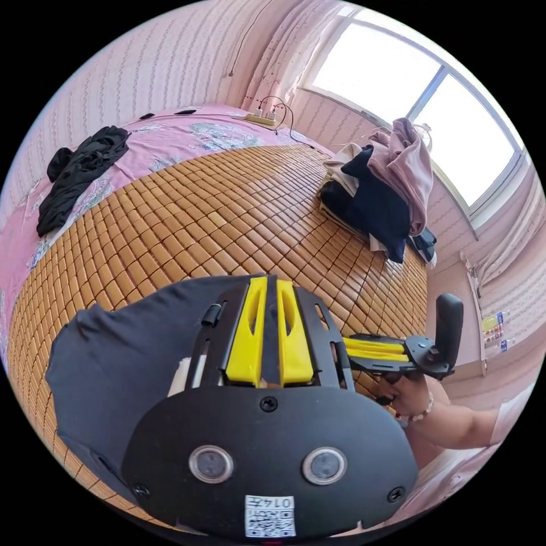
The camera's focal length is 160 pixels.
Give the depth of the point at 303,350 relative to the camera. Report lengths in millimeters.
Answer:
about 70mm
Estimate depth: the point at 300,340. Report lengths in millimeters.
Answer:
about 75mm
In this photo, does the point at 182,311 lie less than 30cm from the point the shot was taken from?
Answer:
yep
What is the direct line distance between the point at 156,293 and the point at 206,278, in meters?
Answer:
about 0.067m
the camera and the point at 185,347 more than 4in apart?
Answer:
yep
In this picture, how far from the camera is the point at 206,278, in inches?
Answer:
about 7.7in
